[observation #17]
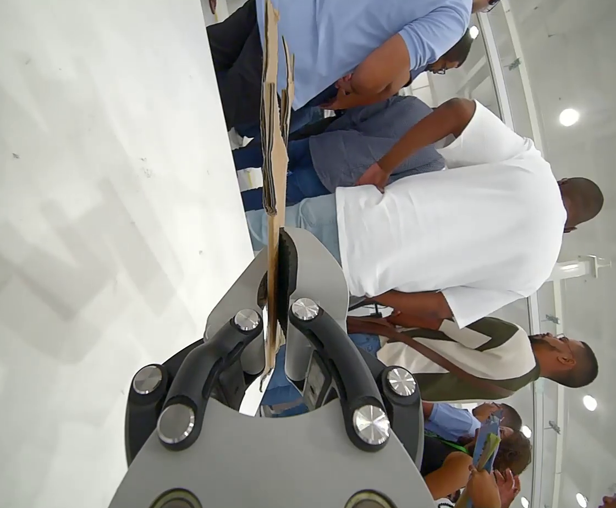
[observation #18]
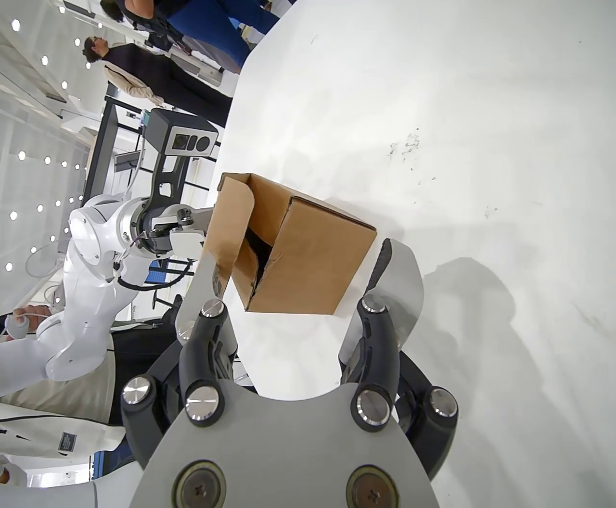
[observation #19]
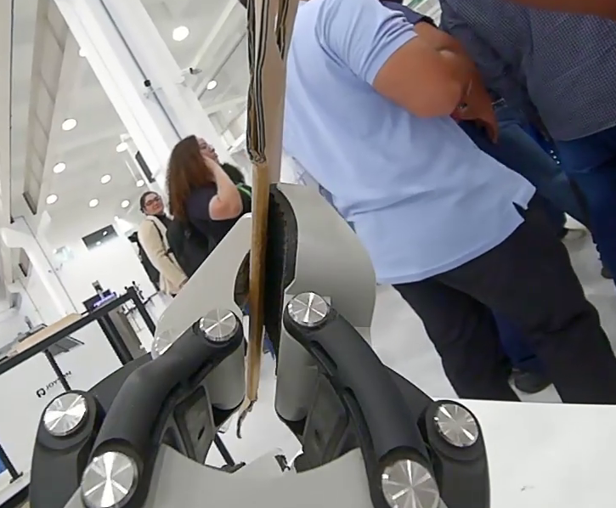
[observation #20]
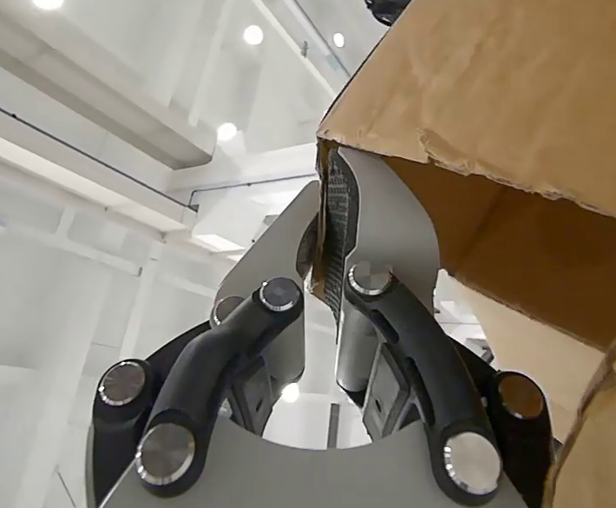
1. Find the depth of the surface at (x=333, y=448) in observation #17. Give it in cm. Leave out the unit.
5.8
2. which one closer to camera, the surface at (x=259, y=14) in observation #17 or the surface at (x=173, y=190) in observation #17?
surface at (x=173, y=190) in observation #17
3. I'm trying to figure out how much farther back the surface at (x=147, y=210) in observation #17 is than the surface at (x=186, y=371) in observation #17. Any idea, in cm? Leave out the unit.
21.7
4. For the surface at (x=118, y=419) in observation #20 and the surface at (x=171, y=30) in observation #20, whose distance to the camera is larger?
surface at (x=171, y=30) in observation #20
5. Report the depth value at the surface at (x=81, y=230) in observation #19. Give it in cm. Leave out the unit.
571.7
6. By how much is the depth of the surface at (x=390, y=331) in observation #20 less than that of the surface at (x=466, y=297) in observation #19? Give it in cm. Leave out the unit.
101.4
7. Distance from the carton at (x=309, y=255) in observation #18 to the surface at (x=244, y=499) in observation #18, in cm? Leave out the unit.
12.0
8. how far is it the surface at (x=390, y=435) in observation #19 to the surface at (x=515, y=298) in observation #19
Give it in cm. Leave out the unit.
95.3
